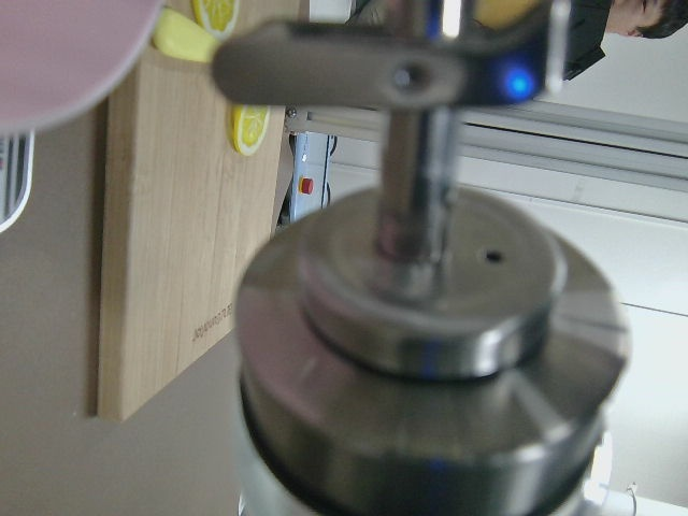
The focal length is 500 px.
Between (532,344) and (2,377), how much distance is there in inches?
8.91

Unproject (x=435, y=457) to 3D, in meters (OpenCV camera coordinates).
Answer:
(0.017, 0.037, 0.091)

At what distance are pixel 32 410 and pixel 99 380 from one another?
48mm

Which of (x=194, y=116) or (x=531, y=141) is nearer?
(x=194, y=116)

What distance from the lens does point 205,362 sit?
448 millimetres

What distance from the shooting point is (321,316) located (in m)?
0.106

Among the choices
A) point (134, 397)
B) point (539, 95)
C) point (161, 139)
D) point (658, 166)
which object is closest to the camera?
point (539, 95)

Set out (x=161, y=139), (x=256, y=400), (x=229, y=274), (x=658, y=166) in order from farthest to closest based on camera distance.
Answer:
(x=658, y=166)
(x=229, y=274)
(x=161, y=139)
(x=256, y=400)

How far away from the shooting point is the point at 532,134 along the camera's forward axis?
1.565ft

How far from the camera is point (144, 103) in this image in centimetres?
25.6

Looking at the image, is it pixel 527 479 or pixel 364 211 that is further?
pixel 364 211

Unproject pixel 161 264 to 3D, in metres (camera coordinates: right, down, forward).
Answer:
(-0.113, 0.005, 0.306)

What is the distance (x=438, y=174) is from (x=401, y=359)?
1.46 inches

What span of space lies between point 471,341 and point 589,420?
27 mm

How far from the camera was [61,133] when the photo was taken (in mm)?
227

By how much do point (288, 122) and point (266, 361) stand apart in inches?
17.58

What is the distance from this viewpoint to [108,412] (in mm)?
294

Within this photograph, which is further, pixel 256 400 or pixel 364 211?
pixel 364 211

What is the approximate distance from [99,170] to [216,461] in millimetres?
377

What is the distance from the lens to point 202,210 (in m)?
0.345

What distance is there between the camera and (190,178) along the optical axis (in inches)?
12.56

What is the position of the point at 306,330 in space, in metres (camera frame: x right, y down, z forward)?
(-0.009, 0.016, 0.110)

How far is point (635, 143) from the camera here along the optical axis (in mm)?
457
